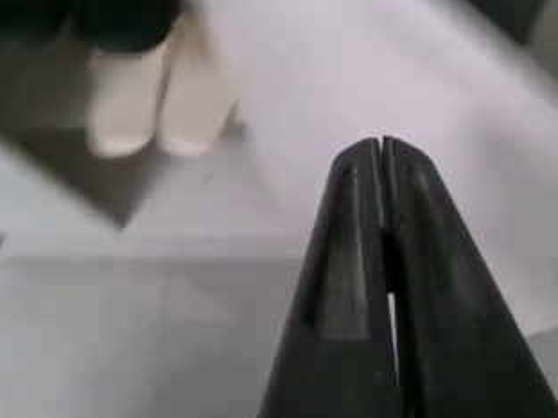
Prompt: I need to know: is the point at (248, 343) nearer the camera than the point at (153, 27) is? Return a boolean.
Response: false

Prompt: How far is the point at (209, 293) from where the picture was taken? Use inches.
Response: 41.5 inches

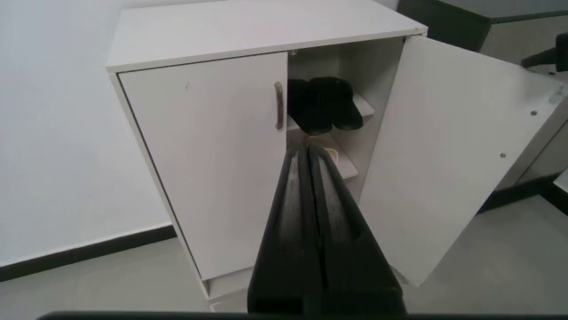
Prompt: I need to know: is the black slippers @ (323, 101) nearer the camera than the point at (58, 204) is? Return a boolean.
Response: true

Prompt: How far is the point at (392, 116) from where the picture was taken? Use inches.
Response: 27.0 inches

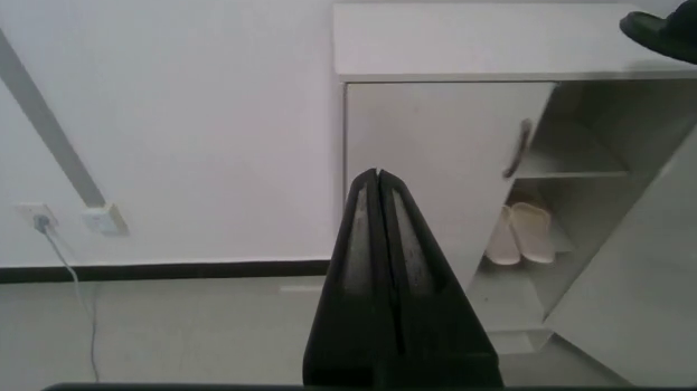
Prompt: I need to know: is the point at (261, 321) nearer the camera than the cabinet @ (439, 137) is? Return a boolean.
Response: false

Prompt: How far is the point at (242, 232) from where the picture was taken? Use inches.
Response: 41.8 inches

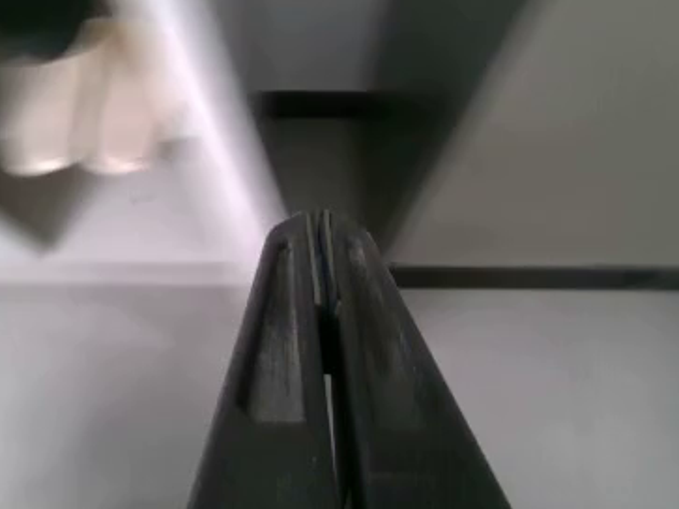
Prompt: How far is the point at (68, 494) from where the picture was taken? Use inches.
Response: 36.2 inches

